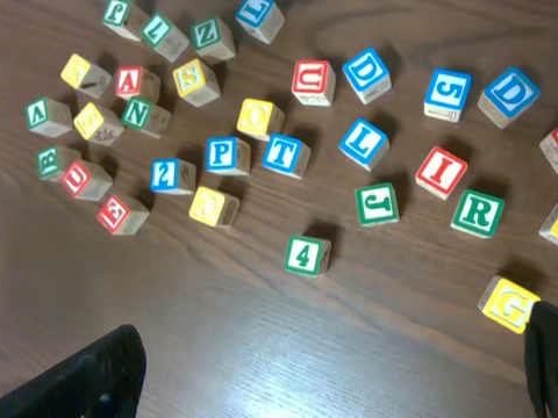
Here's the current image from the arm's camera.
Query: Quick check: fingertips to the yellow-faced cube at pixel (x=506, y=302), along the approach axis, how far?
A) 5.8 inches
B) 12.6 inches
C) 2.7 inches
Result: A) 5.8 inches
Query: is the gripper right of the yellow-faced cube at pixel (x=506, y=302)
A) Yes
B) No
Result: B) No
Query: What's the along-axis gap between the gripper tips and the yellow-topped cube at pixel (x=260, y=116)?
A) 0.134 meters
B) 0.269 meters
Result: B) 0.269 meters
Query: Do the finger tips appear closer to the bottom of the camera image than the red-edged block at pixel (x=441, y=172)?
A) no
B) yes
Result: B) yes
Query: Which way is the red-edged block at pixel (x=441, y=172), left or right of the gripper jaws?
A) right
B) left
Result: A) right
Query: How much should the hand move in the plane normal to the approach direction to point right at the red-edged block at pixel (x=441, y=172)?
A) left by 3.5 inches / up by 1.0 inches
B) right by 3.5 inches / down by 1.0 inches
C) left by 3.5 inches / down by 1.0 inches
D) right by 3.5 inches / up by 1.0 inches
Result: B) right by 3.5 inches / down by 1.0 inches
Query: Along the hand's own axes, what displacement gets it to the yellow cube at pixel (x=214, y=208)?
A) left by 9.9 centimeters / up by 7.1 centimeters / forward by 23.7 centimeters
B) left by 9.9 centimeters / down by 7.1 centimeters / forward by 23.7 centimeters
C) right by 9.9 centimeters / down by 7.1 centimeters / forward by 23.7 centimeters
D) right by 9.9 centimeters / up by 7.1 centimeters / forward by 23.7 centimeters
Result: B) left by 9.9 centimeters / down by 7.1 centimeters / forward by 23.7 centimeters
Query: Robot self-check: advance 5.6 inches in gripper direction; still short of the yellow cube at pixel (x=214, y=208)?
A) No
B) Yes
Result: B) Yes
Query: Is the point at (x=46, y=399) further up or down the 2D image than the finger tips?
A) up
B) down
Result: B) down
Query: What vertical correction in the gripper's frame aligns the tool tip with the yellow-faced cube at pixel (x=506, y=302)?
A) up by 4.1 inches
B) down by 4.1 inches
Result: B) down by 4.1 inches
